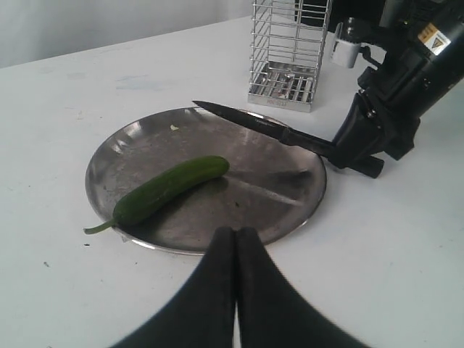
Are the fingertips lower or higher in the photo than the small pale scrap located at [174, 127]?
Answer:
Lower.
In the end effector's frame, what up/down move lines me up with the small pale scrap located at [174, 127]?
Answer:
Down: 2 inches.
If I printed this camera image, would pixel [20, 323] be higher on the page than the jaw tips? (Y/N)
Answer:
N.
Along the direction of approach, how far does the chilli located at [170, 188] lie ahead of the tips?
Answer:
9 inches.
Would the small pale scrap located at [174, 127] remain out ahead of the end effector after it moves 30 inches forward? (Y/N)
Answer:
N.
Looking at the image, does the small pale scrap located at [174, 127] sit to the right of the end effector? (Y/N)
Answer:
N.
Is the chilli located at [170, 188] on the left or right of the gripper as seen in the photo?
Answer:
Left.
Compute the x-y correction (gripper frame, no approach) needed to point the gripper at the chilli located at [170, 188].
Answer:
Left: 2 inches, down: 3 inches.
